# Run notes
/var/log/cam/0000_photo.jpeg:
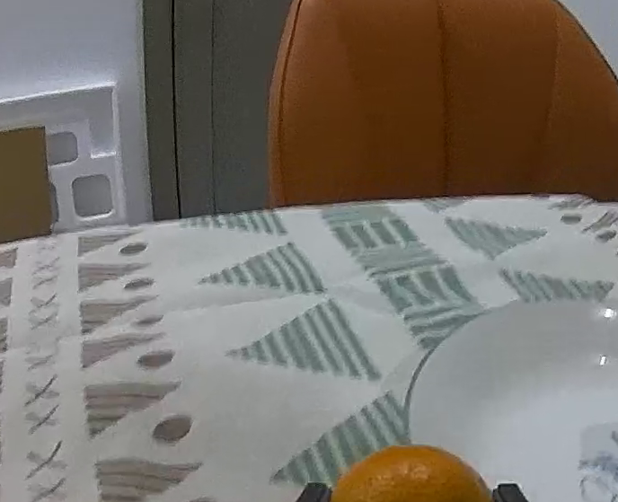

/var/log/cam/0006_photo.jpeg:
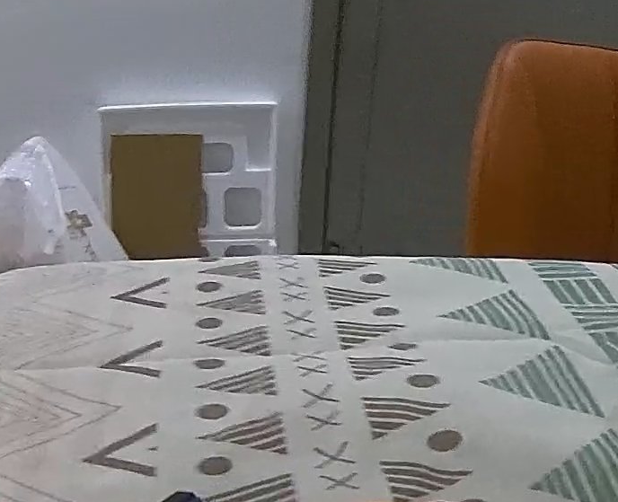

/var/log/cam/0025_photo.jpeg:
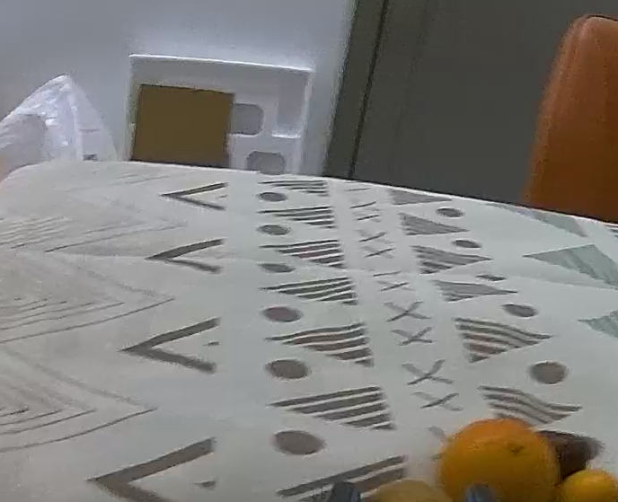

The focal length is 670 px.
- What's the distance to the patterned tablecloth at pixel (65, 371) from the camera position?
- 27.2 centimetres
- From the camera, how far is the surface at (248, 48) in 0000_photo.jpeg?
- 162.4 centimetres
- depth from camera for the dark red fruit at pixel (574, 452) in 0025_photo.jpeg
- 23.9 centimetres
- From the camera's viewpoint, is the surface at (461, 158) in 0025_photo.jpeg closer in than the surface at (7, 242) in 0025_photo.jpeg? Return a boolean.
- False
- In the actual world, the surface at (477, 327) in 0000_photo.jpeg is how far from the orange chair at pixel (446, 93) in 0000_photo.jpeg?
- 53.3 centimetres
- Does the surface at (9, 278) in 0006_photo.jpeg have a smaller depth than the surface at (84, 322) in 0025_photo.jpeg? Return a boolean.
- False
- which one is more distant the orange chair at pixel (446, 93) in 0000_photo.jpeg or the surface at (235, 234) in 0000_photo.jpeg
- The orange chair at pixel (446, 93) in 0000_photo.jpeg
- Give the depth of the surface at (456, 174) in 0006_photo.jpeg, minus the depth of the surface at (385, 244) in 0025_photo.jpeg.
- 138.0 centimetres
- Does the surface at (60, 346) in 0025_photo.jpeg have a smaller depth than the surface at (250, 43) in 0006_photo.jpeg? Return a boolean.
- True
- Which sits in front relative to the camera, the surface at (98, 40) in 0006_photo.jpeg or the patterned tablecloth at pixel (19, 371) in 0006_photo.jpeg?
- The patterned tablecloth at pixel (19, 371) in 0006_photo.jpeg
